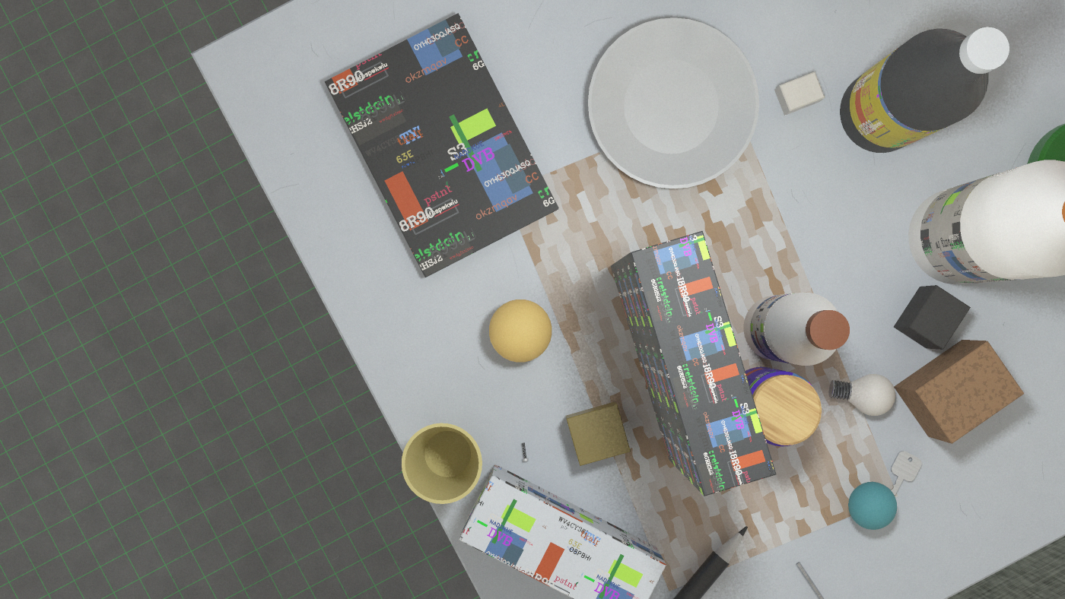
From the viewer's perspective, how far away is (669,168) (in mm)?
1270

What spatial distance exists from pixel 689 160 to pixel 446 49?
24.3 cm

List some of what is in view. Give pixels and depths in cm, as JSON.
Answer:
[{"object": "bottle", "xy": [795, 328], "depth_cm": 110.2}, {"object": "box", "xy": [958, 390], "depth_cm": 120.6}]

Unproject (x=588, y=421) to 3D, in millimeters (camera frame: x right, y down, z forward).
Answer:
(50, 108, 1240)

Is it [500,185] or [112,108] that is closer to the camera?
[500,185]

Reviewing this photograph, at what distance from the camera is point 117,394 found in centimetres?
218.1

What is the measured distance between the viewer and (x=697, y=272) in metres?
1.02

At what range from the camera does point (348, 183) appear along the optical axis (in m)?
1.28

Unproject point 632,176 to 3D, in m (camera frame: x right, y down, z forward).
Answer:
(0.090, -0.111, 1.257)

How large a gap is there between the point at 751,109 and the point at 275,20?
0.44 metres

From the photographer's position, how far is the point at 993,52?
0.98m

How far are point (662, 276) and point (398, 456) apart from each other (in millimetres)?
1229

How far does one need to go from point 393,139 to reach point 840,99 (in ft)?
1.35

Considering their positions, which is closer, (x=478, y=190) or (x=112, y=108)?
(x=478, y=190)

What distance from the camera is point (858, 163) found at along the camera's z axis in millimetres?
1283

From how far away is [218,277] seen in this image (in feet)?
7.16

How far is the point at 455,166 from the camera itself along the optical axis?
4.161 ft
